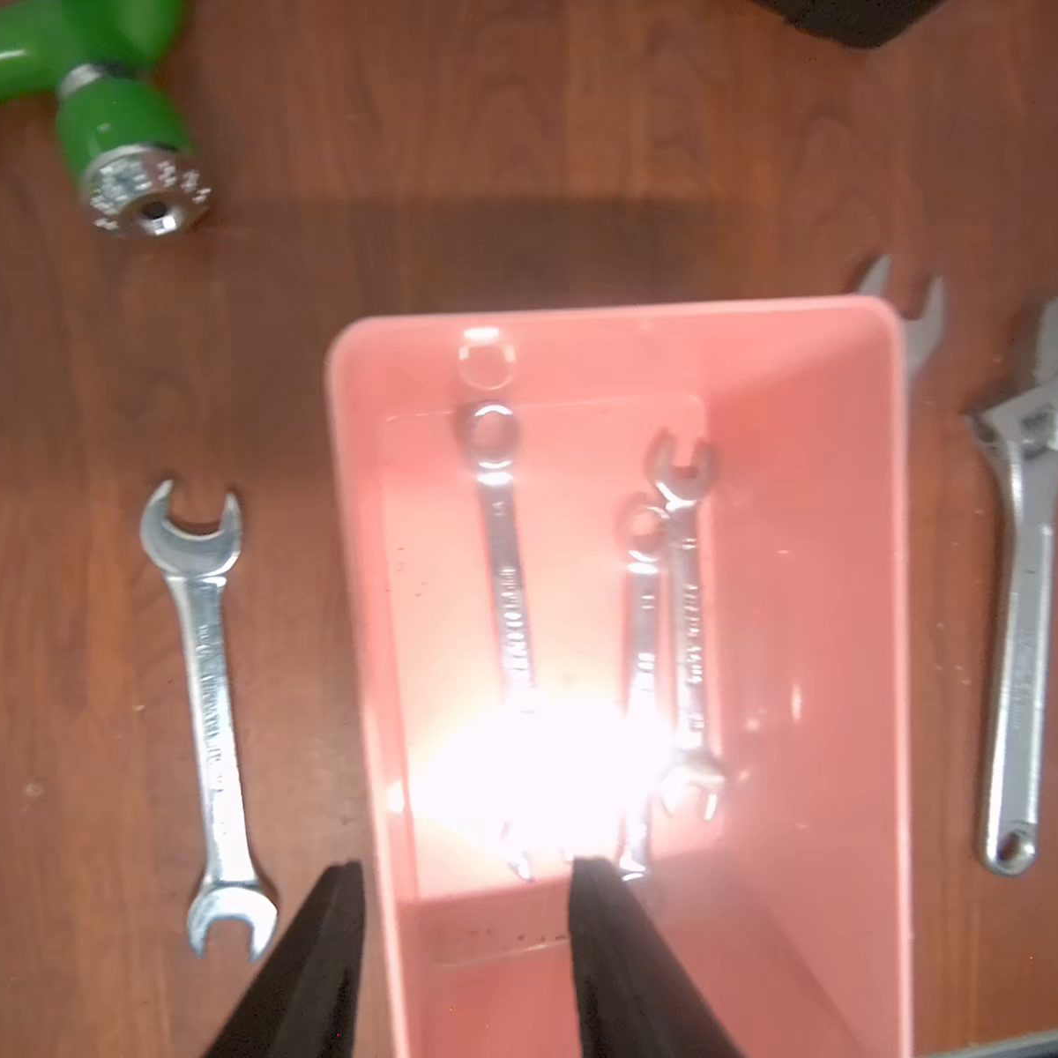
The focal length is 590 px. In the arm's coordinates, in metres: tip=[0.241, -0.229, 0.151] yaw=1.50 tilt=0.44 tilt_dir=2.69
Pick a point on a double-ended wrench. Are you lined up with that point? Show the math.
Double-ended wrench: pixel (211, 717)
Going straight down, the gripper lands at: (414, 647)
Error right in the image ≈ -0.076 m
Error up in the image ≈ -0.022 m
Image right, in the arm's axes = (cos(yaw), sin(yaw)) = (cos(1.50), sin(1.50)) = (0.071, 0.997)
Image up, in the arm's axes = (-sin(yaw), cos(yaw)) = (-0.997, 0.071)
Move = error right × image right + error up × image up = -0.076 × (0.071, 0.997) + (-0.022) × (-0.997, 0.071) = (0.017, -0.077) m
Target = tip + move = (0.241, -0.229) + (0.017, -0.077) = (0.258, -0.306) m
Length of the move = √(0.017² + (-0.077)²) = 0.079 m
Lined up (within 0.02 m)? 0.079 ≥ 0.02, so no
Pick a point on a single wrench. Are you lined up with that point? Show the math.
Single wrench: pixel (503, 586)
Going straight down, the gripper lands at: (414, 647)
Error right in the image ≈ 0.037 m
Error up in the image ≈ 0.022 m
Image right, in the arm's axes = (cos(yaw), sin(yaw)) = (cos(1.50), sin(1.50)) = (0.071, 0.997)
Image up, in the arm's axes = (-sin(yaw), cos(yaw)) = (-0.997, 0.071)
Move = error right × image right + error up × image up = 0.037 × (0.071, 0.997) + 0.022 × (-0.997, 0.071) = (-0.019, 0.038) m
Target = tip + move = (0.241, -0.229) + (-0.019, 0.038) = (0.222, -0.191) m
Length of the move = √((-0.019)² + 0.038²) = 0.042 m
Lined up (within 0.02 m)? 0.042 ≥ 0.02, so no
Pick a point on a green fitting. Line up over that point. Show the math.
Green fitting: pixel (48, 81)
Going straight down, the gripper lands at: (414, 647)
Error right in the image ≈ -0.113 m
Error up in the image ≈ 0.176 m
Image right, in the arm's axes = (cos(yaw), sin(yaw)) = (cos(1.50), sin(1.50)) = (0.071, 0.997)
Image up, in the arm's axes = (-sin(yaw), cos(yaw)) = (-0.997, 0.071)
Move = error right × image right + error up × image up = -0.113 × (0.071, 0.997) + 0.176 × (-0.997, 0.071) = (-0.183, -0.100) m
Target = tip + move = (0.241, -0.229) + (-0.183, -0.100) = (0.058, -0.329) m
Length of the move = √((-0.183)² + (-0.100)²) = 0.209 m
Lined up before the move (within 0.02 m)? 0.209 ≥ 0.02, so no
